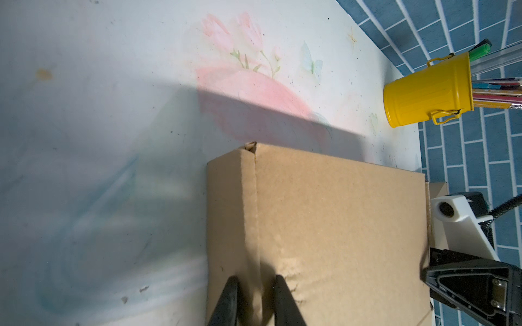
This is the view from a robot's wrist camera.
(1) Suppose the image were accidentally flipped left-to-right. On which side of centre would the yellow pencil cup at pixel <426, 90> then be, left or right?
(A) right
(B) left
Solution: B
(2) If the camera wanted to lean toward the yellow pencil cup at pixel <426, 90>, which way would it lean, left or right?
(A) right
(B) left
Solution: A
